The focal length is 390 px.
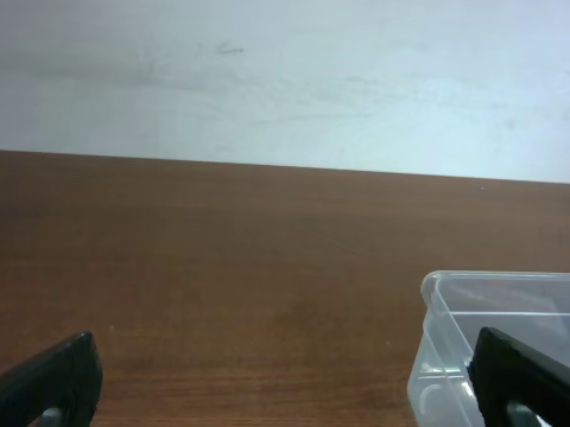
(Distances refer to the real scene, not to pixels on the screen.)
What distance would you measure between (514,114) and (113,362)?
65.0 cm

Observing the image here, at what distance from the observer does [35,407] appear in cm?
7.2

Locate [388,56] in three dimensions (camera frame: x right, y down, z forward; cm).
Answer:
(15.1, -22.9, 55.8)

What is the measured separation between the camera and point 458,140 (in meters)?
0.627

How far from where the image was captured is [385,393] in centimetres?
28.1

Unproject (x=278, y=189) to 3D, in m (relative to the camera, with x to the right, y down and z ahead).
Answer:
(-0.009, -0.035, 0.558)

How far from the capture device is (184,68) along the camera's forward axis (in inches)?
21.82

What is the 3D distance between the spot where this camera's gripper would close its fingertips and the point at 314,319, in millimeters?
253

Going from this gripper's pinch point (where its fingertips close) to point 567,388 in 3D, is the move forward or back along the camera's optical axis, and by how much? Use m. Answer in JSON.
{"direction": "back", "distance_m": 0.031}

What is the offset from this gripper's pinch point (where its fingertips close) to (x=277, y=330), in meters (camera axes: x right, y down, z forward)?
(-0.007, 0.065, 0.230)

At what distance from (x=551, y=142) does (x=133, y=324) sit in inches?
27.04

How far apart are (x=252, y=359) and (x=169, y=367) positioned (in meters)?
0.062

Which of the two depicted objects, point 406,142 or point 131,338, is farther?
point 406,142

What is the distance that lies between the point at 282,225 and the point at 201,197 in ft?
0.404

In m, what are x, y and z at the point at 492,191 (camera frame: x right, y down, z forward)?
(0.334, -0.036, 0.615)

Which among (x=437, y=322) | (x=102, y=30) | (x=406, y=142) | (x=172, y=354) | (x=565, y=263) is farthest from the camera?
(x=406, y=142)

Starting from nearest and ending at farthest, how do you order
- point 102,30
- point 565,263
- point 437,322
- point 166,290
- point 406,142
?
point 437,322
point 166,290
point 565,263
point 102,30
point 406,142

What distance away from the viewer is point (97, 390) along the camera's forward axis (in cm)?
9.5

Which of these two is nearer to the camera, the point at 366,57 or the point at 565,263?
the point at 565,263

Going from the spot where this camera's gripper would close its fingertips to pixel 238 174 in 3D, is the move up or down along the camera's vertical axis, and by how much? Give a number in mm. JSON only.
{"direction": "up", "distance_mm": 92}

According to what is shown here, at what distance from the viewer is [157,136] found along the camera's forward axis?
1.973ft

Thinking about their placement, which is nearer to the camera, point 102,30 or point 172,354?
point 172,354

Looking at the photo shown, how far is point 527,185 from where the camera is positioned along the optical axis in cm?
65.2

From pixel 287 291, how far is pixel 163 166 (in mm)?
324

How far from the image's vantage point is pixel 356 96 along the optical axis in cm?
58.5

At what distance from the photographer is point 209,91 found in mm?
572

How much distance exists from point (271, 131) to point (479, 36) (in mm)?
333
